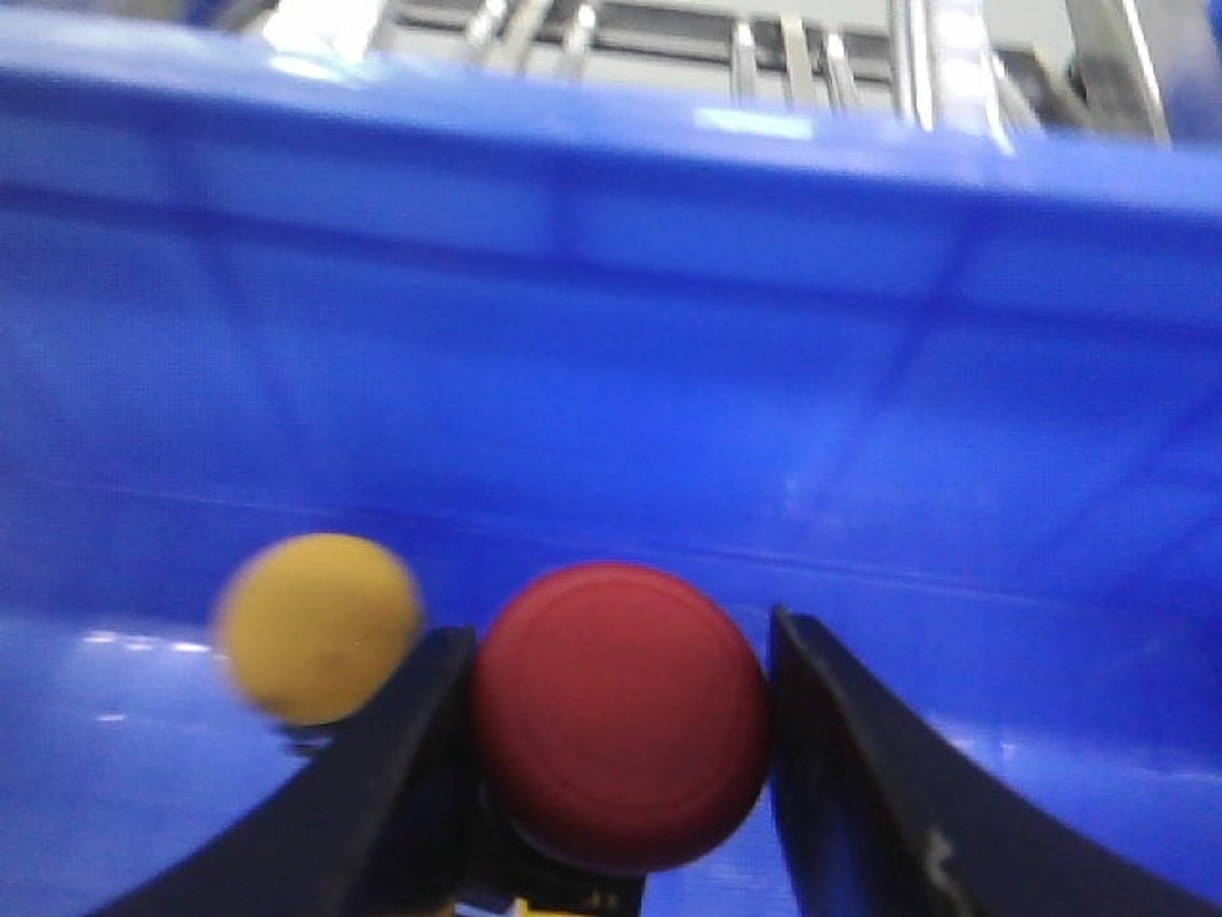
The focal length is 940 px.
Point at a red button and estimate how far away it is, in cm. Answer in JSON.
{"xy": [625, 717], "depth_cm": 10.2}
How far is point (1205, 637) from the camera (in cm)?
27.6
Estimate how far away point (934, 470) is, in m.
0.225
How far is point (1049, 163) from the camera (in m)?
0.156
